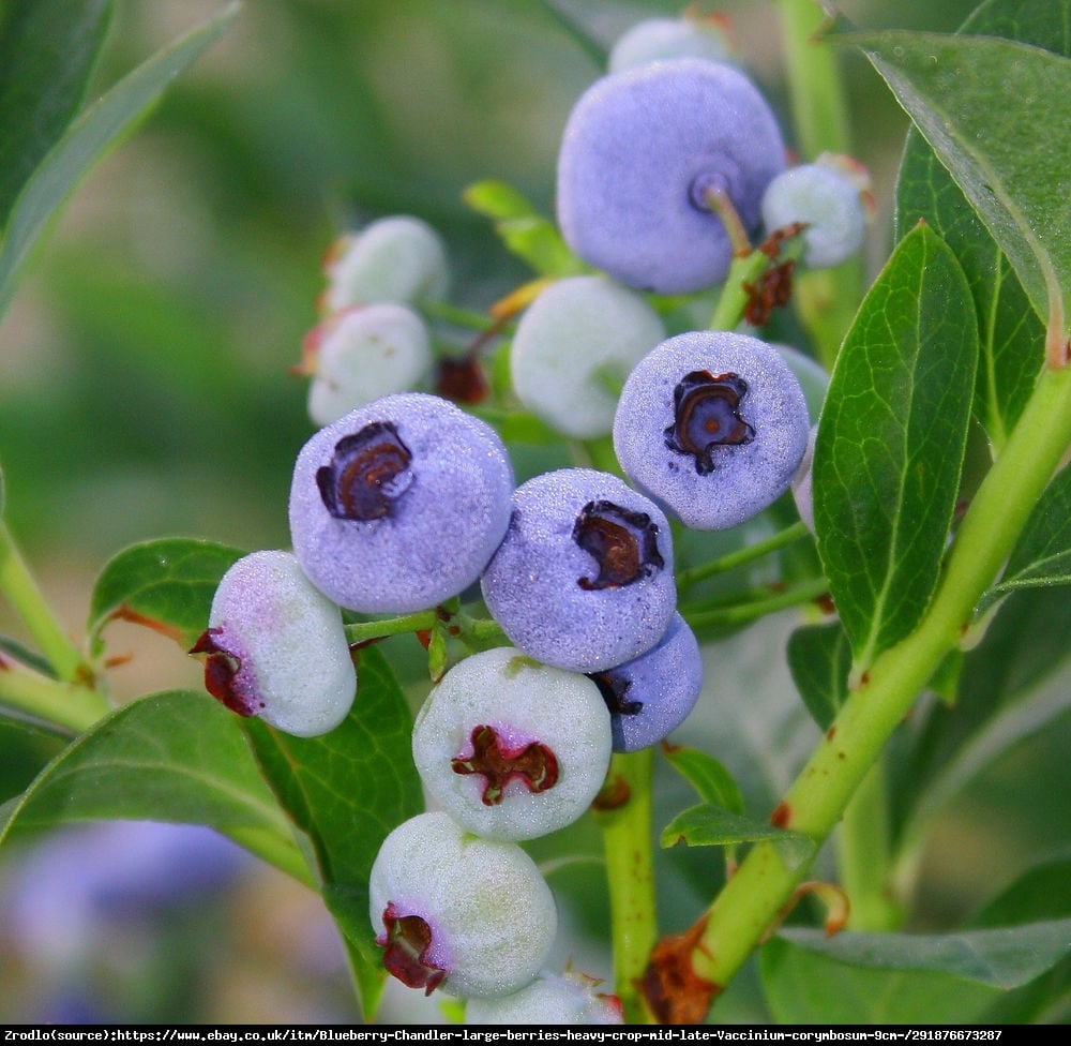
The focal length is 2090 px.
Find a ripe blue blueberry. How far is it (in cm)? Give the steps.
Location: (664, 172)
Opposite edges: (604, 270), (730, 66)
Size in pixels = sqrt((730 - 604)**2 + (270 - 66)**2) = 240 px
True size ~ 2.1 cm
Distance = focal length * true size / size in pixels = 2090 * 2.1 / 240 = 18.3 cm
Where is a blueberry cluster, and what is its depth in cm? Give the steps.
Location: (554, 526)
Opposite edges: (389, 969), (711, 24)
Size in pixels = sqrt((711 - 389)**2 + (969 - 24)**2) = 998 px
True size ~ 7.6 cm
Distance = focal length * true size / size in pixels = 2090 * 7.6 / 998 = 15.9 cm
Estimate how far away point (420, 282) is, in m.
0.219
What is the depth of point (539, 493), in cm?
15.2
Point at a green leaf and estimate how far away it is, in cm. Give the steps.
Location: (895, 444)
Opposite edges: (860, 669), (928, 228)
Size in pixels = sqrt((928 - 860)**2 + (669 - 228)**2) = 446 px
True size ~ 3.6 cm
Distance = focal length * true size / size in pixels = 2090 * 3.6 / 446 = 16.9 cm
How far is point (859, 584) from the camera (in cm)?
17.1
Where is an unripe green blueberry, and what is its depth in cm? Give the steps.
Location: (513, 744)
Opposite edges: (415, 729), (607, 761)
Size in pixels = sqrt((607 - 415)**2 + (761 - 729)**2) = 195 px
True size ~ 1.4 cm
Distance = focal length * true size / size in pixels = 2090 * 1.4 / 195 = 15.0 cm
